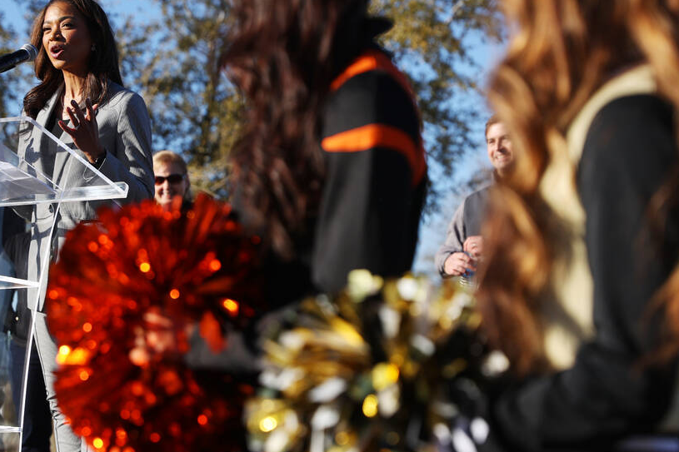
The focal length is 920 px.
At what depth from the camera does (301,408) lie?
1250 millimetres

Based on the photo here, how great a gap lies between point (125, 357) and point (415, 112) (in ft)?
2.05

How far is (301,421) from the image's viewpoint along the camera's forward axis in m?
1.25

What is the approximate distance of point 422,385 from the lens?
4.03 feet

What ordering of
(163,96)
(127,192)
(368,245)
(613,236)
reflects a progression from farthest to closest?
(163,96), (127,192), (368,245), (613,236)

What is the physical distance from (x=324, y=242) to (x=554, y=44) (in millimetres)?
473

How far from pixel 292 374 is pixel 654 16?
0.71 m

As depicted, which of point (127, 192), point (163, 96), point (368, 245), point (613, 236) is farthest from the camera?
point (163, 96)

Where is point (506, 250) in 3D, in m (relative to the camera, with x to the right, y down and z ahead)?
(0.24, 0.03, 1.34)

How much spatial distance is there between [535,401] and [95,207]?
289cm

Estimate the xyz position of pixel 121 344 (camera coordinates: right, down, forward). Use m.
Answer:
(-0.35, 0.19, 1.50)

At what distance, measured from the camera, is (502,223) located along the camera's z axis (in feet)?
4.41

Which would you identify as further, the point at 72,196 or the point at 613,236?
the point at 72,196

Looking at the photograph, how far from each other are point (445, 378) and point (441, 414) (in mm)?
53

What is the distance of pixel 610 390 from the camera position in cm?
117

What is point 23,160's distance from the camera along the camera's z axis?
3350 mm

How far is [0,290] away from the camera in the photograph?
133 inches

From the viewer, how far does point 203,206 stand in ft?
5.31

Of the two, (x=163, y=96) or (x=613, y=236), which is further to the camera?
(x=163, y=96)

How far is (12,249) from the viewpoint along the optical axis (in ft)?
11.3

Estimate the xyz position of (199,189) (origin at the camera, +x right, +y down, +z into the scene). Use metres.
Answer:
(-2.37, -0.62, 15.59)

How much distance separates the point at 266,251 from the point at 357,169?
270 mm

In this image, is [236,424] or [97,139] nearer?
[236,424]
